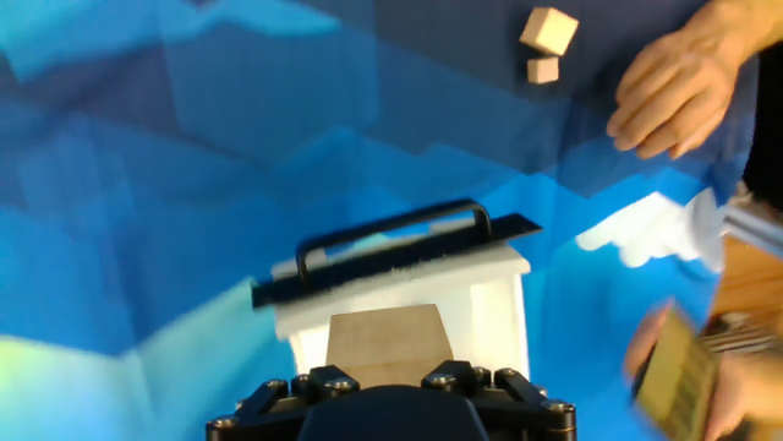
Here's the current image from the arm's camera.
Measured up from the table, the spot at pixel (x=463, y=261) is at 7 in.
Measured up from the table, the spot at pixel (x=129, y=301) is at 0 in.
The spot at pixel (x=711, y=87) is 3 in above the table.
